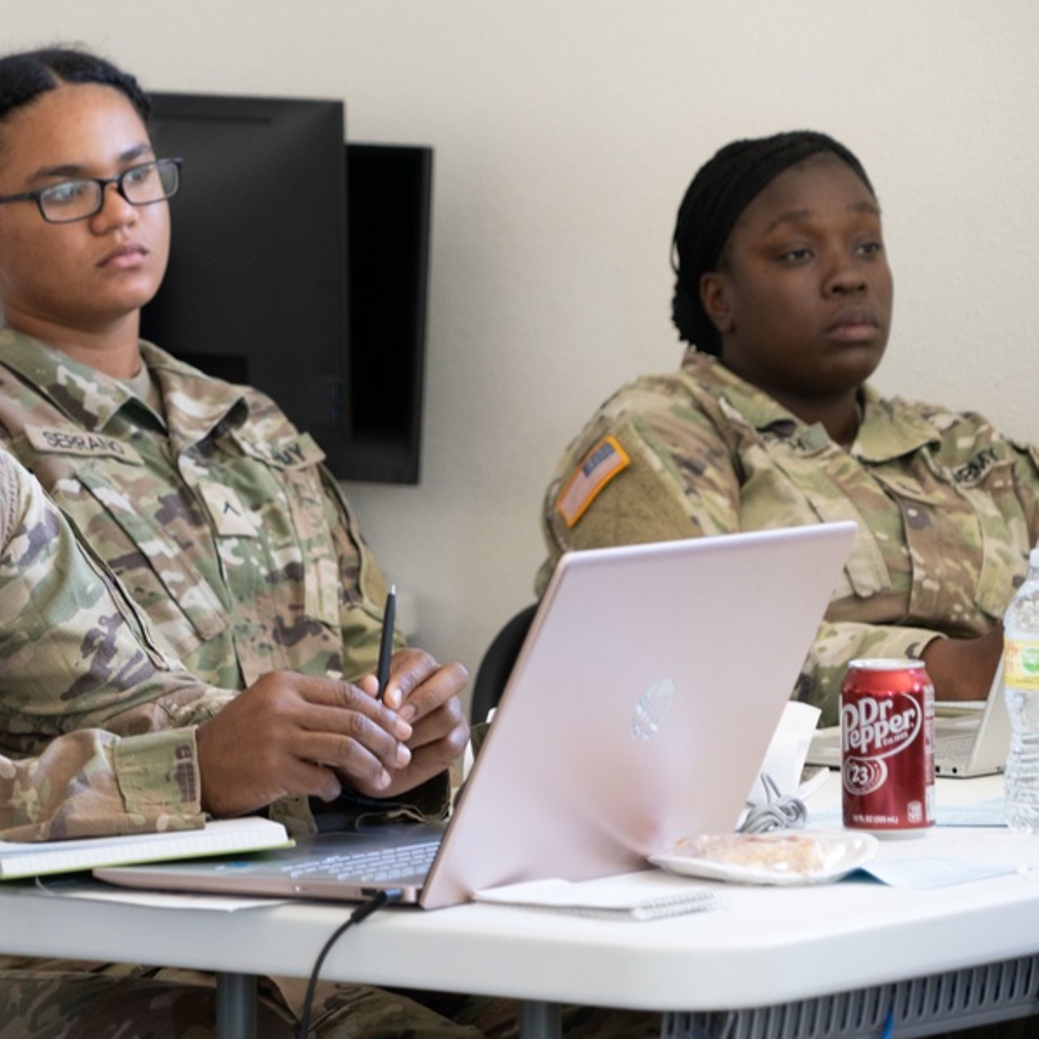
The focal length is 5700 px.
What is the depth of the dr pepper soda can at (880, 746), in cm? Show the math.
Opposite edges: (887, 658), (886, 833)
Real size ≈ 12.1 cm
Size in pixels = √((887 − 886)² + (833 − 658)²) = 175 px
Distance from the camera = focal length × real size / size in pixels = 5700 × 12.1 / 175 = 394.1 cm
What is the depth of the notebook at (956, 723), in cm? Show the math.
Opposite edges: (806, 762), (1005, 702)
Real size ≈ 15.5 cm
Size in pixels = √((1005 − 806)² + (762 − 702)²) = 208 px
Distance from the camera = focal length × real size / size in pixels = 5700 × 15.5 / 208 = 424.8 cm
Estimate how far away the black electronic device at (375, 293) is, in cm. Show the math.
Opposite edges: (392, 144), (375, 484)
Real size ≈ 33.9 cm
Size in pixels = √((392 − 375)² + (484 − 144)²) = 340 px
Distance from the camera = focal length × real size / size in pixels = 5700 × 33.9 / 340 = 568.3 cm
